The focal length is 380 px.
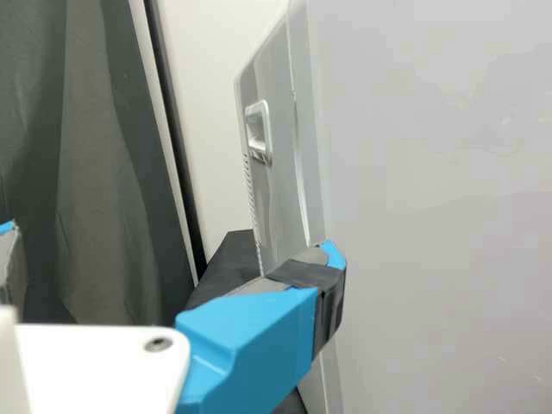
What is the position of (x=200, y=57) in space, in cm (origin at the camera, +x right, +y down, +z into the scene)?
(-16.1, -33.0, 85.0)

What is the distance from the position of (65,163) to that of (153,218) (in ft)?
0.62

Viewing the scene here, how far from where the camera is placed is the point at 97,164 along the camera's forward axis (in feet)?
2.46

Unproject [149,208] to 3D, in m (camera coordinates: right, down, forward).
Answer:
(-0.255, 0.000, 0.793)

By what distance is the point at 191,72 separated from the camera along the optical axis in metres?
0.86

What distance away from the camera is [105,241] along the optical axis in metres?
0.77

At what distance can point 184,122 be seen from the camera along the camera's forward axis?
34.64 inches

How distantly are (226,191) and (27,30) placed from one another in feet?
1.56

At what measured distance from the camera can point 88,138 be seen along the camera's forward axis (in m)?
0.74

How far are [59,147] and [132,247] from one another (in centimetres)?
23.2

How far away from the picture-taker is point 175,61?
852mm

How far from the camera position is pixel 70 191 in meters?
0.74

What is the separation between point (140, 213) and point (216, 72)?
1.146 ft

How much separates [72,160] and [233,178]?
0.33m

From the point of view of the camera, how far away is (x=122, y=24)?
0.73 meters

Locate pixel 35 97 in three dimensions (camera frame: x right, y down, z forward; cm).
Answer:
(-42.5, -19.9, 69.9)

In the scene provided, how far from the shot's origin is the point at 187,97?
2.849 feet

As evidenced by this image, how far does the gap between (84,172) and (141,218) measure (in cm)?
13.4
